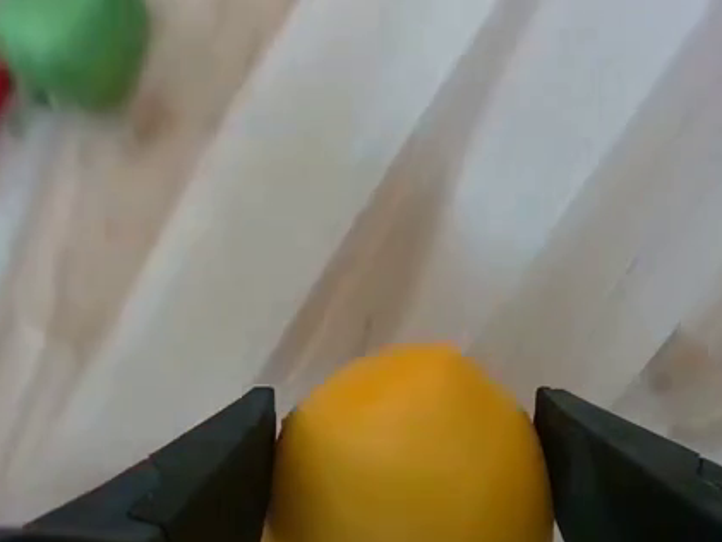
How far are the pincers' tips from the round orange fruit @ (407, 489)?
0.026 metres
